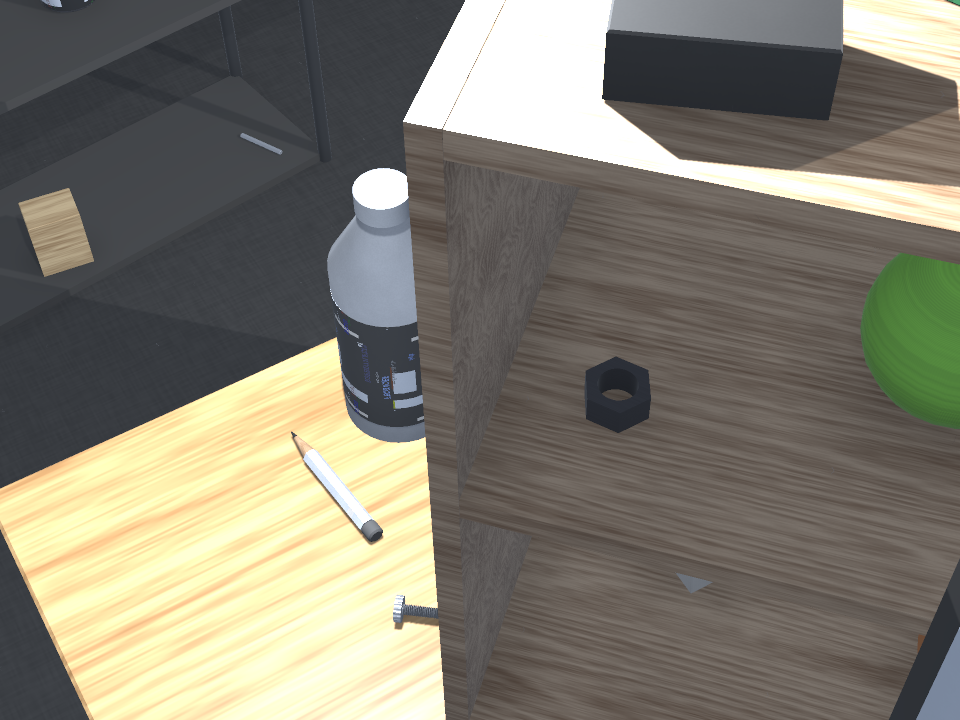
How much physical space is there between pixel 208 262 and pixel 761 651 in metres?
1.359

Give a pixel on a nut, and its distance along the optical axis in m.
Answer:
(619, 380), 0.606 m

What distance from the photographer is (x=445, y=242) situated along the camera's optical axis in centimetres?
46.4

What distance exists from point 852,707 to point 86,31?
135.7 cm

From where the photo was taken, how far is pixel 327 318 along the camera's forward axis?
1.906 m

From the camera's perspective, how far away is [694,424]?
1.962 feet

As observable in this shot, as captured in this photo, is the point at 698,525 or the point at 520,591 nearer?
the point at 698,525

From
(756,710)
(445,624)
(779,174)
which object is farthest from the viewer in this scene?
(756,710)

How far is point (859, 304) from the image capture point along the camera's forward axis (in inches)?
25.14

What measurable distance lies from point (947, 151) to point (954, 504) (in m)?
0.197

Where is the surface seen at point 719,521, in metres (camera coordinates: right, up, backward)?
(0.093, -0.062, -0.568)

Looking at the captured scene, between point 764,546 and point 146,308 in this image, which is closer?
point 764,546

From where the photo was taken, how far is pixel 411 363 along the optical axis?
79.5 cm

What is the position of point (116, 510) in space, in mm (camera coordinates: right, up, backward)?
(-203, -84, -820)

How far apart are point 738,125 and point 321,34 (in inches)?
76.21

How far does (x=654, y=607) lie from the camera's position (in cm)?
76.2

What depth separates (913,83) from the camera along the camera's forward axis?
1.440 feet

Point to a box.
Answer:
(726, 55)

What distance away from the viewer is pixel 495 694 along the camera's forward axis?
0.731 m
